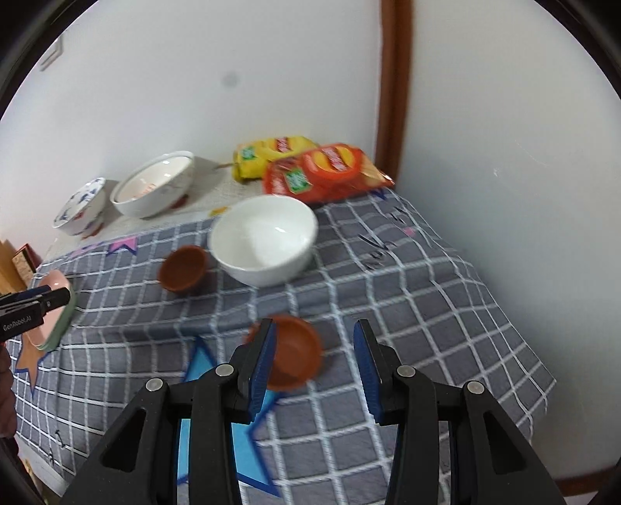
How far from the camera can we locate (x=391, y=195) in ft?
1.267

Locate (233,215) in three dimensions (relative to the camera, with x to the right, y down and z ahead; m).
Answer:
(-0.103, -0.063, 0.287)

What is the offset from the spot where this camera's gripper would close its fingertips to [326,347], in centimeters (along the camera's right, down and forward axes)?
(1.0, 4.5, 9.8)

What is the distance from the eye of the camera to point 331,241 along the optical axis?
0.321 meters

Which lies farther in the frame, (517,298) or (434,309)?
(517,298)

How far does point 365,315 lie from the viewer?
247mm

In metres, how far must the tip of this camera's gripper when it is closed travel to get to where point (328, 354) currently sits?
0.106

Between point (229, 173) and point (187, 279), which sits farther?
point (229, 173)

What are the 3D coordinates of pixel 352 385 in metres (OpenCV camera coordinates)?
(0.034, 0.112, 0.200)

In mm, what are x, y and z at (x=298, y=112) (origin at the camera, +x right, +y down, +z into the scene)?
(-38, -348, 465)

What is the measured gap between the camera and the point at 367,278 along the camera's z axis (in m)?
0.259

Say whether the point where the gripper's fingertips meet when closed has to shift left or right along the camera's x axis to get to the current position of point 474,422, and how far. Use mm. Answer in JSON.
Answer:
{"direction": "right", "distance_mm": 43}

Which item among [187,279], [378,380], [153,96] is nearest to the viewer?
[378,380]

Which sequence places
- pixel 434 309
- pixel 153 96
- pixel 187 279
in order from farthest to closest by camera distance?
pixel 153 96 → pixel 187 279 → pixel 434 309

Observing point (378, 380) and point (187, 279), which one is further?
point (187, 279)

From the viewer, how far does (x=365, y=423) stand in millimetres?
175

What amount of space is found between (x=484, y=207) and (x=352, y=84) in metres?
0.393

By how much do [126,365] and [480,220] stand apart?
574 mm

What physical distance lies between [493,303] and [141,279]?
1.715 ft

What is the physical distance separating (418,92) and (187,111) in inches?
19.81

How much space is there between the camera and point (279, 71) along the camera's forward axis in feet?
1.256

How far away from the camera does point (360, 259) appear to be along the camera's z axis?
291mm

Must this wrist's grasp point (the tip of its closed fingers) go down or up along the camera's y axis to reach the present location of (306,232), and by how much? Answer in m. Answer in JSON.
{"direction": "up", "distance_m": 0.073}

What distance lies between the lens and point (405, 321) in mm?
239

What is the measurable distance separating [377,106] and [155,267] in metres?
0.587

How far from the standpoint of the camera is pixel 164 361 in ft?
0.697

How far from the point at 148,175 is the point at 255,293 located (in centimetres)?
42.7
